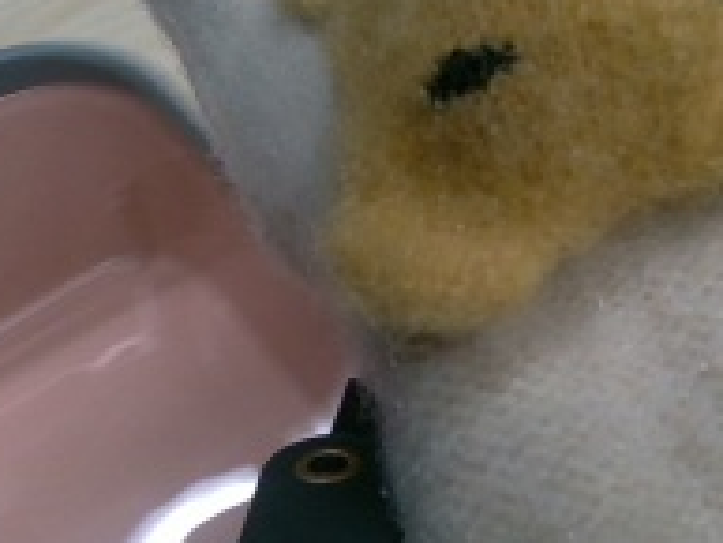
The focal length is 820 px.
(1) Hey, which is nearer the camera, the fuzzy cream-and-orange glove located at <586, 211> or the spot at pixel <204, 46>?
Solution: The nearer one is the fuzzy cream-and-orange glove located at <586, 211>.
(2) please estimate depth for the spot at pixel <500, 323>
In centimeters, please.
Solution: Roughly 6.7 cm from the viewpoint.
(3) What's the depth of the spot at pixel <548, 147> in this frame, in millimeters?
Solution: 61 mm.
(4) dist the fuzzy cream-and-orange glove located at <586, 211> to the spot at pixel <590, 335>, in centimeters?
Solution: Around 1.1 cm, point to point.
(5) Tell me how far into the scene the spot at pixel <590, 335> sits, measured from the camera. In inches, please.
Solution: About 2.6 in.
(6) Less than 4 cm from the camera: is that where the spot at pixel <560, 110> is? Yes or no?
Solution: No
